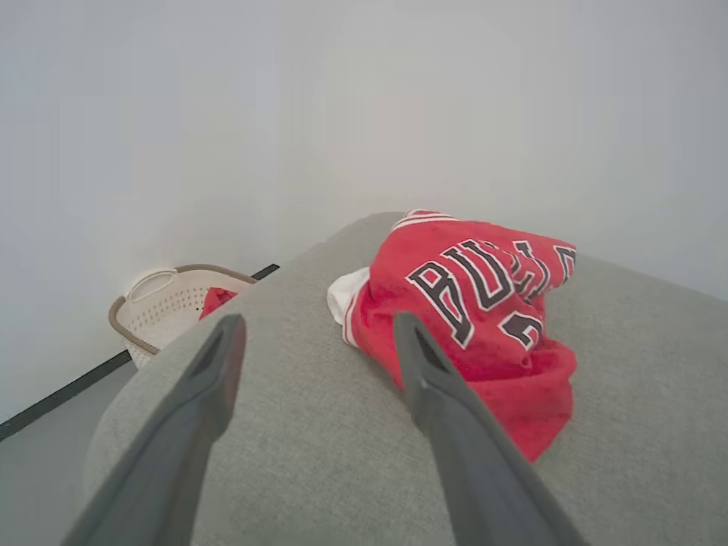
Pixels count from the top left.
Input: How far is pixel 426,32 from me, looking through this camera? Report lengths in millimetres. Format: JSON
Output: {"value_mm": 605}
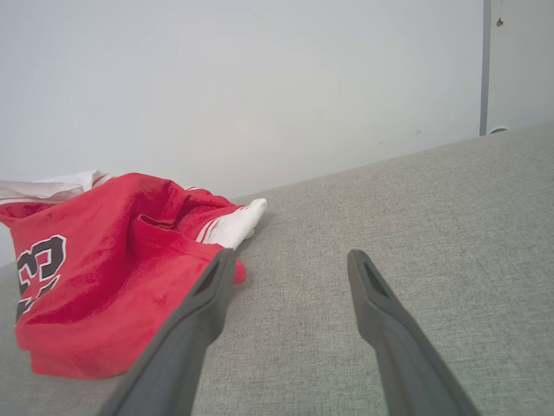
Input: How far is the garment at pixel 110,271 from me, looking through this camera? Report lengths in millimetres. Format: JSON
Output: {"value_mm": 232}
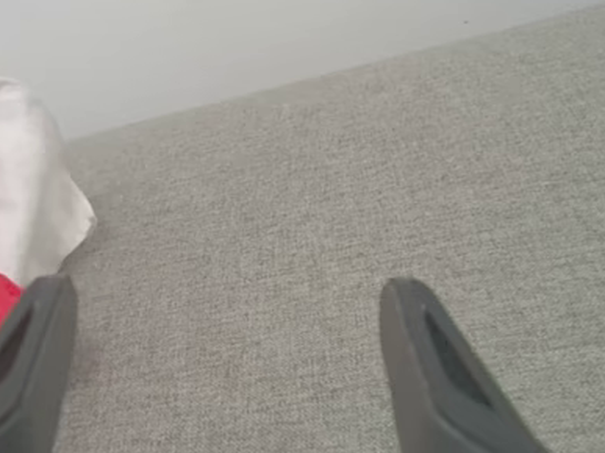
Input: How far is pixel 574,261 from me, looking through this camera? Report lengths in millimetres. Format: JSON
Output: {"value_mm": 222}
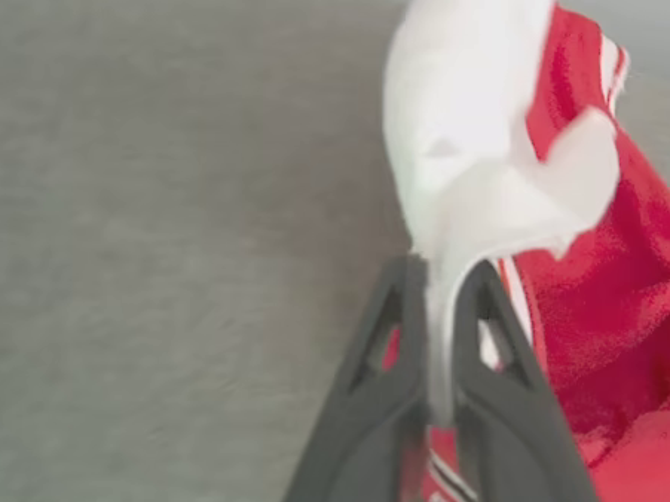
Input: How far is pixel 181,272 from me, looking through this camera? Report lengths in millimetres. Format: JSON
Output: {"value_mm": 237}
